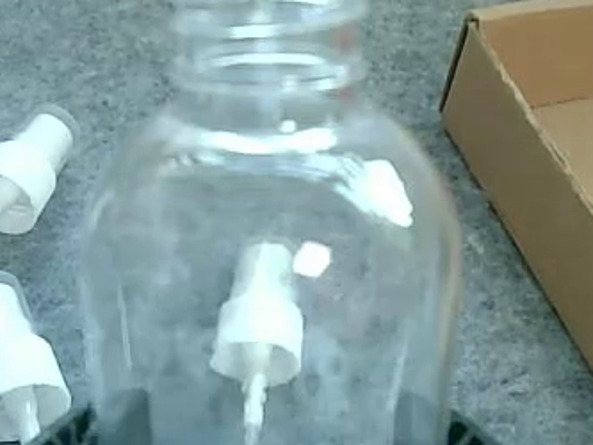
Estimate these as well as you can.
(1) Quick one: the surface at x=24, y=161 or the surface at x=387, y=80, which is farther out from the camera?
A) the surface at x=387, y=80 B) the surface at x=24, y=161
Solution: A
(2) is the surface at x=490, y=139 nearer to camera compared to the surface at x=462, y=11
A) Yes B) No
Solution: A
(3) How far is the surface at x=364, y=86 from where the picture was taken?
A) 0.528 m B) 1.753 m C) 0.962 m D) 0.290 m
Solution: D
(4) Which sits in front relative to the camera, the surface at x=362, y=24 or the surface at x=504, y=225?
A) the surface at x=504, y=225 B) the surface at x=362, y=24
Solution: A
